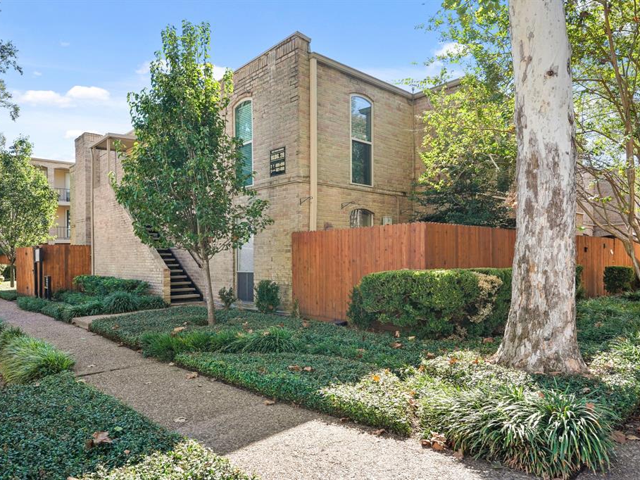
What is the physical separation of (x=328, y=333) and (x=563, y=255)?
13.0 feet

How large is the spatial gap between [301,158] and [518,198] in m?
6.32

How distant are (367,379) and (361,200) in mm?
8106

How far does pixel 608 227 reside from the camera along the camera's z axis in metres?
7.98

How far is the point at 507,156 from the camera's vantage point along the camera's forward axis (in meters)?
9.91

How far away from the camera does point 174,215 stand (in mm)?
8703

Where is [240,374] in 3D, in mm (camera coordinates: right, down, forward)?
(-926, 1568, 5253)

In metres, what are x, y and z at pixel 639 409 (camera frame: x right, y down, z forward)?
(3.21, 1.70, 4.56)

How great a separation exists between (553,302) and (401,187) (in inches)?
353

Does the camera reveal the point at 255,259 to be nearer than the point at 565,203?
No

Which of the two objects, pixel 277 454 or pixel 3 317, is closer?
pixel 277 454

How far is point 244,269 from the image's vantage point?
1245 cm

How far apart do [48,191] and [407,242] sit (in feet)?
66.4

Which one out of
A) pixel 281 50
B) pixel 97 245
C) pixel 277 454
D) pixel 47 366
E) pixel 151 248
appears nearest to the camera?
pixel 277 454

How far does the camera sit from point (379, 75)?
1302 cm

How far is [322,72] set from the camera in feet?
37.9

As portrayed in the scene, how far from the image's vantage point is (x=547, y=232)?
506cm

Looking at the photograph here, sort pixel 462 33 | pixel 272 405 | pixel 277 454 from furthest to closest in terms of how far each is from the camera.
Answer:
pixel 462 33 → pixel 272 405 → pixel 277 454

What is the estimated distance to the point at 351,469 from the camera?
324 centimetres

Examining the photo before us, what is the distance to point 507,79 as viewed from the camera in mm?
9146

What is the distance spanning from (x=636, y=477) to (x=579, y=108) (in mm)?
7743

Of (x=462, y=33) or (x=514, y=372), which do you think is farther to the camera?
(x=462, y=33)

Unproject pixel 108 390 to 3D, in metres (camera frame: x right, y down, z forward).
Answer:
(-2.41, 1.71, 5.14)
